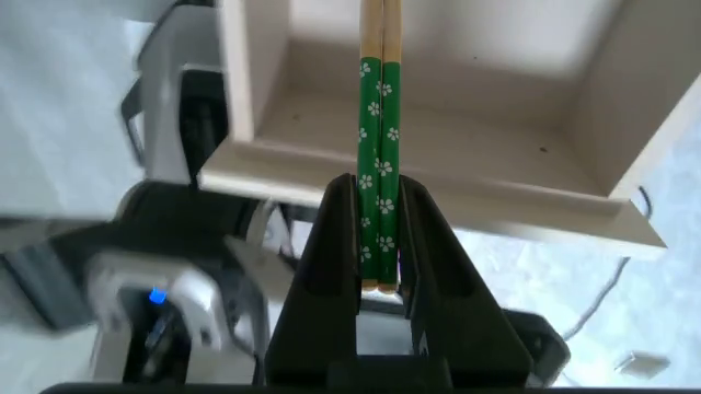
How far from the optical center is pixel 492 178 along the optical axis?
0.318 meters

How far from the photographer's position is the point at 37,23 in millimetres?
786

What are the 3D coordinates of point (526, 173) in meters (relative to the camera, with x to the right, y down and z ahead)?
(0.165, -0.021, 0.331)

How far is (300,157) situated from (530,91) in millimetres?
268

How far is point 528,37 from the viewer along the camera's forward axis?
366mm

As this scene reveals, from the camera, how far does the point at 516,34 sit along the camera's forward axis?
1.199 ft

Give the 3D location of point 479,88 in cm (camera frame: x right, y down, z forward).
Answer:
(14.8, -12.2, 40.3)

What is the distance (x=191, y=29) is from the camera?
0.552m

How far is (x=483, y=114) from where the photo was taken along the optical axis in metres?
0.417

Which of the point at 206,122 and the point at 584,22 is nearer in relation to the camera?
the point at 584,22

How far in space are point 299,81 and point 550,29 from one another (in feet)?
0.885

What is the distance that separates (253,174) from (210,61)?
36.4 cm

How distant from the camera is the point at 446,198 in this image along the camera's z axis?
30.9cm

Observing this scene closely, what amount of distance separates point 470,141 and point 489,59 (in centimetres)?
9.6

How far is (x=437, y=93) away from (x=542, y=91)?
0.373 feet

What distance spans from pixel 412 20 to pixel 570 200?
23.2cm

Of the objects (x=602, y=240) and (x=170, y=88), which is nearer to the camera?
(x=602, y=240)

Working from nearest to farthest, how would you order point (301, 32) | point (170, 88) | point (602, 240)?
1. point (602, 240)
2. point (301, 32)
3. point (170, 88)

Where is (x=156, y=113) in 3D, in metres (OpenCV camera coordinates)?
(-0.348, -0.150, 0.643)

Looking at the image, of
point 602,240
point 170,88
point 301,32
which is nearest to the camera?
point 602,240

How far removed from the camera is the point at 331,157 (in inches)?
12.68

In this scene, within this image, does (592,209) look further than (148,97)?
No

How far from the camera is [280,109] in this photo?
375 millimetres
